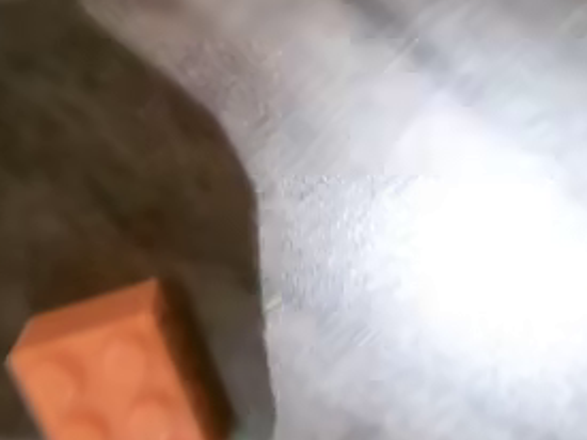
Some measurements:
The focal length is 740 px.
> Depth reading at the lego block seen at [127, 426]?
roughly 8.2 cm
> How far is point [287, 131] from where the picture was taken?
roughly 9.0 cm
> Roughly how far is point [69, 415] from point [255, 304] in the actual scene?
roughly 2.7 cm
